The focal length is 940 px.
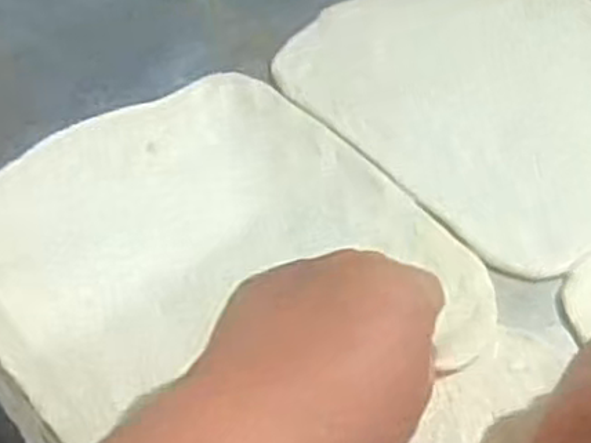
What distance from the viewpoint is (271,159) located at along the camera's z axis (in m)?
0.455

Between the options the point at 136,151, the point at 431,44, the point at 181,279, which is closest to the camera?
the point at 181,279

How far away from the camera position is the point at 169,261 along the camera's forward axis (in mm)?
420

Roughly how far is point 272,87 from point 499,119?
0.385ft

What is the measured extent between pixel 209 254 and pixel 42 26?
17.8 centimetres

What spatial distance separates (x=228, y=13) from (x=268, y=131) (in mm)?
91

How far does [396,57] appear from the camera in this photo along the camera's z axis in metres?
0.499

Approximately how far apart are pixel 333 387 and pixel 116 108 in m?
0.249

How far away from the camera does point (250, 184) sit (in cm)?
44.6

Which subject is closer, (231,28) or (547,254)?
(547,254)

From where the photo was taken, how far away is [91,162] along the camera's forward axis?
17.88 inches

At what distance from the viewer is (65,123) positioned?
46.9 centimetres

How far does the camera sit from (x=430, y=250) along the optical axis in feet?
1.386

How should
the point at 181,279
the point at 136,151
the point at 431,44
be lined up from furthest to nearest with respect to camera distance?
the point at 431,44, the point at 136,151, the point at 181,279

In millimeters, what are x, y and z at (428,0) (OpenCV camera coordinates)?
(76, -126, 527)

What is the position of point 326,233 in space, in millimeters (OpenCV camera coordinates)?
(14, 6, 428)

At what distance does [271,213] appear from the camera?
0.437m

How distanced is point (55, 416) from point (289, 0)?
269 millimetres

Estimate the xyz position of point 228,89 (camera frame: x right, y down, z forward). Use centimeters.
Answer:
(-3.4, -6.8, 48.1)

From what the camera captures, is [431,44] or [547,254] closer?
[547,254]

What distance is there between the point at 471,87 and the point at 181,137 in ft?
0.501

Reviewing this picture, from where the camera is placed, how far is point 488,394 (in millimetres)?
379

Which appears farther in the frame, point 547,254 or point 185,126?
point 185,126
